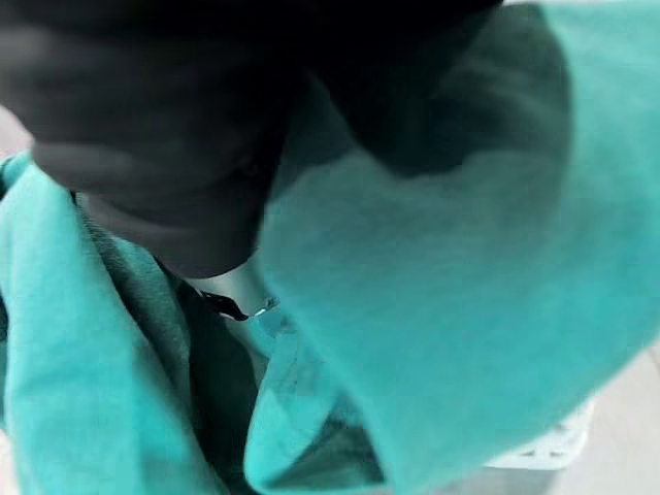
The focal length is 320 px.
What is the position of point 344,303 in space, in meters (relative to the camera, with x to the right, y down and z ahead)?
(0.008, 0.010, 0.080)

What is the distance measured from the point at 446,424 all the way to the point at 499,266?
0.145ft

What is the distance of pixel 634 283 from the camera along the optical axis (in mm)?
79

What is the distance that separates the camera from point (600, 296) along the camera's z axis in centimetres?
8.1

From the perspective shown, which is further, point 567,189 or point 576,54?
point 567,189

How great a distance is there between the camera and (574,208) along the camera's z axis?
0.252 feet

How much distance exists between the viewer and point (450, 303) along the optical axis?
8.2 centimetres

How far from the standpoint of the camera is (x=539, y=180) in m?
0.077

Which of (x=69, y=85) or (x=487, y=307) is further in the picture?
(x=487, y=307)

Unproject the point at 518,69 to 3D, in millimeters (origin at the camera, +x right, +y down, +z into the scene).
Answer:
(33, -31, 53)

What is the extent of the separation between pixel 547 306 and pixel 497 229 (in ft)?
0.082

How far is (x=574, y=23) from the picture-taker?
52 mm

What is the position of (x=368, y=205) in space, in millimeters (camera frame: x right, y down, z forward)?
(13, -14, 79)

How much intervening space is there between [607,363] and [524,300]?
28mm

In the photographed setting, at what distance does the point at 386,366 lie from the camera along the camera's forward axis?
0.274ft

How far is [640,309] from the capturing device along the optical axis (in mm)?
79

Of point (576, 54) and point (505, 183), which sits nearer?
point (576, 54)

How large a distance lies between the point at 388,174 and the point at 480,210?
0.076ft

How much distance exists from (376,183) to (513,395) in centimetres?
6.6

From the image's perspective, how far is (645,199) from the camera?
0.221 feet

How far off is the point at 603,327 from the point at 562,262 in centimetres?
2.0
